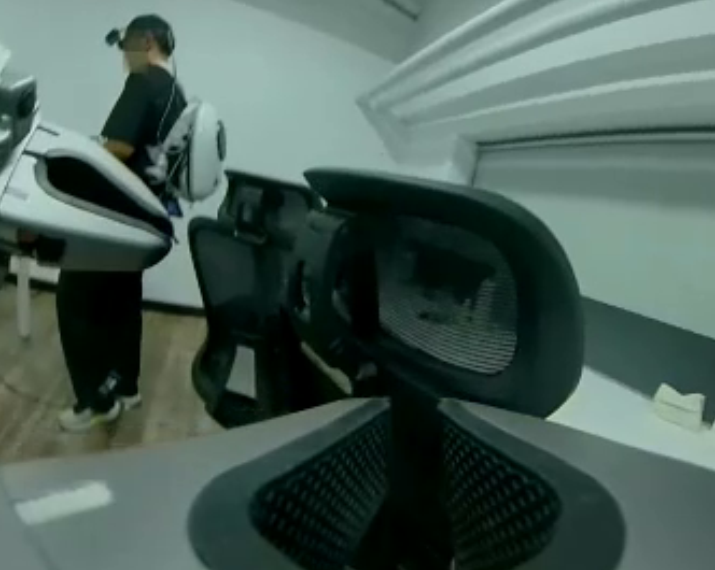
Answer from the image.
Q1. Is the surface at (653,177) nearer to the point the photo was taken from than the surface at (313,239)? Reply YES or NO.
A1. NO

Q2. Which one is farther, camera-wise: the surface at (586,381) or the surface at (612,416)?
A2. surface at (586,381)

Q3. The surface at (337,33) and the surface at (177,399): which is further from the camera?
A3. surface at (337,33)

Q4. How far does the surface at (556,155) lie from the point of view of this shot? Report lengths in cm.
A4. 138.4

Q5. Could you work out the distance between the surface at (313,239) and the surface at (556,155)? Report lengths in cm.
A5. 166.0

